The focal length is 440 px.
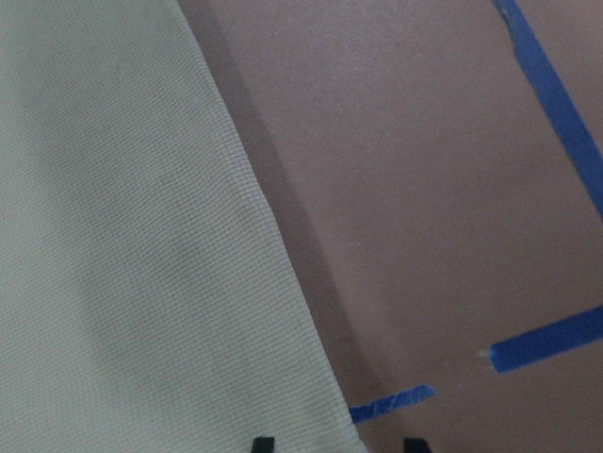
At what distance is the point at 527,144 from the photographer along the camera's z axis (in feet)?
0.527

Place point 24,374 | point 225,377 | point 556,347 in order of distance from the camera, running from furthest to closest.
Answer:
1. point 24,374
2. point 225,377
3. point 556,347

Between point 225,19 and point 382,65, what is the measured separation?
76 mm

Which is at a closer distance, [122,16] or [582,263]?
[582,263]

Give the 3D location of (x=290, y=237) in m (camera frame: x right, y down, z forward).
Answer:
(-0.005, 0.005, 0.175)

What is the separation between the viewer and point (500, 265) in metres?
0.156

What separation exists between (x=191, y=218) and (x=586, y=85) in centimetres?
16.0

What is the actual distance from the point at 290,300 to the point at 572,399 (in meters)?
0.102

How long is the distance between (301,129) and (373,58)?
1.64 inches

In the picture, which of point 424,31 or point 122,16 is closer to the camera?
point 424,31

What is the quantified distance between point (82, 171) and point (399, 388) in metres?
0.166

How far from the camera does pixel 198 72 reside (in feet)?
0.629

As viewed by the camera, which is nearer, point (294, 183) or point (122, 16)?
point (294, 183)

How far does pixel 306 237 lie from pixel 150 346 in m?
0.078

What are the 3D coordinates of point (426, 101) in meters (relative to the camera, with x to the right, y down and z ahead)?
(0.049, -0.049, 0.171)

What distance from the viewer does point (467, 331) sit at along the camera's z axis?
0.155 metres

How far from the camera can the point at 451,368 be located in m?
0.155

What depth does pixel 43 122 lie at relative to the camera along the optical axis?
0.209 meters

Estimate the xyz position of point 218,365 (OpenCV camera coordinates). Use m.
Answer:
(-0.033, 0.055, 0.171)

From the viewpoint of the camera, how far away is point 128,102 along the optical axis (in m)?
0.200

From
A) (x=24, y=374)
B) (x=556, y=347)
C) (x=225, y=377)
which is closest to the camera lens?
(x=556, y=347)

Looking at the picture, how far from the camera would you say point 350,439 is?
0.497ft

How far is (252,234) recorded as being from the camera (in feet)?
0.574
